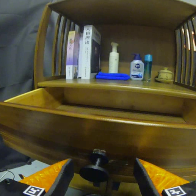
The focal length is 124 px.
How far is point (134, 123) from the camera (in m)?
0.125
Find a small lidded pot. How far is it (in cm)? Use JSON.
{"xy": [164, 75], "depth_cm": 49.5}
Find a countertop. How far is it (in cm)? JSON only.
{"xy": [126, 86], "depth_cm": 30.9}
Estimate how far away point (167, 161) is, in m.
0.138
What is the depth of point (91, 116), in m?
0.134
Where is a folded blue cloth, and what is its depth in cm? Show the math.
Location: (111, 75)
Edge pixels: (96, 75), (129, 77)
Apparent size = √((129 − 96)² + (77 − 75)²) = 33 px
True size ≈ 13.5 cm
Depth = focal length × true size ÷ apparent size = 124 × 13.5 ÷ 33 = 50.7 cm
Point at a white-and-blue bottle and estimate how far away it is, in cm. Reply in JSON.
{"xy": [137, 68], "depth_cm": 50.0}
